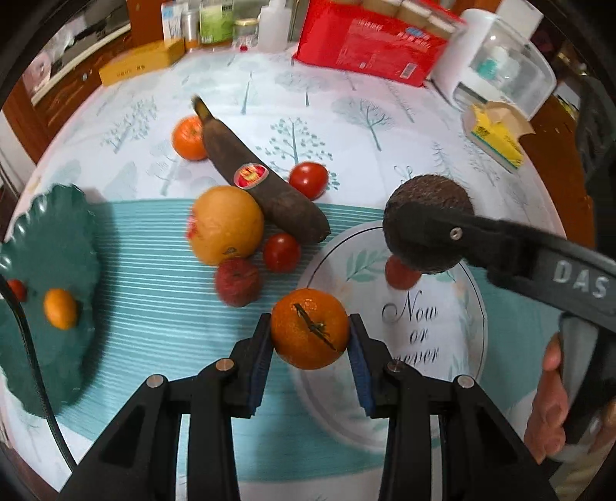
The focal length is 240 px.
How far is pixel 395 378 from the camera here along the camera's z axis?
6.9 centimetres

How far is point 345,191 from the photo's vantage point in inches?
8.47

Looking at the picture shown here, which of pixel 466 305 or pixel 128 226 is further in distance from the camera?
pixel 466 305

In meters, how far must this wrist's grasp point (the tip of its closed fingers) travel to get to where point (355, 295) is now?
0.063

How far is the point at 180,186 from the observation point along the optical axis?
18.9cm

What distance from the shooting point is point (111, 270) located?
0.151 metres

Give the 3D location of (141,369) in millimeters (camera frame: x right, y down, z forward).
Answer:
(-123, 80, 130)

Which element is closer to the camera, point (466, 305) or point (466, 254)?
point (466, 254)

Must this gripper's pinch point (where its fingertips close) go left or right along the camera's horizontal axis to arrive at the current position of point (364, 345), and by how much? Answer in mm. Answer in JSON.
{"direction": "right", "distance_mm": 24}

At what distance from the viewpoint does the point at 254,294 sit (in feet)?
0.486

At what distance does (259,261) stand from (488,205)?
0.321 m

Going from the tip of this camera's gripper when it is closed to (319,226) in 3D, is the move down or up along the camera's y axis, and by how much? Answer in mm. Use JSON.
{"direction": "up", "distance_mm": 58}

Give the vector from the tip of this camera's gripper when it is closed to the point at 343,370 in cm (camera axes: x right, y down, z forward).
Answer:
(2.7, 4.4, 2.7)

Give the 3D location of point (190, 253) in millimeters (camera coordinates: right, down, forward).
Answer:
(-91, -7, 169)

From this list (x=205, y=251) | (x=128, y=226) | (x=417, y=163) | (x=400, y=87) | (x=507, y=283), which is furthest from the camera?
(x=400, y=87)

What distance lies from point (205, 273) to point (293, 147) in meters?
0.155

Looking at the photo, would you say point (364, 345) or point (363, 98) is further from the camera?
point (363, 98)

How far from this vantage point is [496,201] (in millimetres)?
271

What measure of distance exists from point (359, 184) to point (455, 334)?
0.173m

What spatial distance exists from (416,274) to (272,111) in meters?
0.245

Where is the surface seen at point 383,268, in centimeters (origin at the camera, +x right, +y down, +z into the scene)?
(6.5, 0.6, 19.2)

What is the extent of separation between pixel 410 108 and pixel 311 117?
0.666 ft

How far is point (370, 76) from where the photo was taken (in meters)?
0.343

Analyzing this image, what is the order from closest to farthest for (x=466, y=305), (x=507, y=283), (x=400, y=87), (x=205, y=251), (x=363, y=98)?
(x=507, y=283) → (x=205, y=251) → (x=466, y=305) → (x=363, y=98) → (x=400, y=87)

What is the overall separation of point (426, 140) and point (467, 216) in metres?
0.279

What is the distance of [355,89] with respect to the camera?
30.6 cm

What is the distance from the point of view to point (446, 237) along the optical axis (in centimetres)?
8.8
